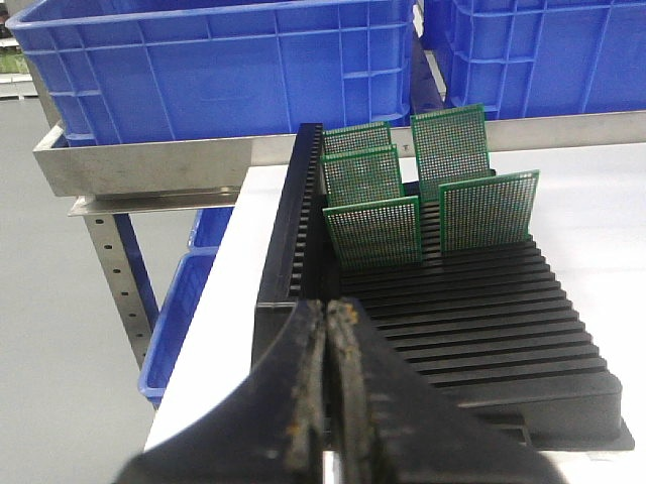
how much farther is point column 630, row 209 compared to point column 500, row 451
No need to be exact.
About 39 centimeters
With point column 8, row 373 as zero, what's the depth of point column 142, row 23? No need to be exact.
About -84 centimeters
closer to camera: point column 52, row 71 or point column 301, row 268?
Point column 301, row 268
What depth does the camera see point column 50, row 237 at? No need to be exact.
About 194 centimeters
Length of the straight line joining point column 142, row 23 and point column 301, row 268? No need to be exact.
About 37 centimeters
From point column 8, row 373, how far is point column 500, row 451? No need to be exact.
About 160 centimeters
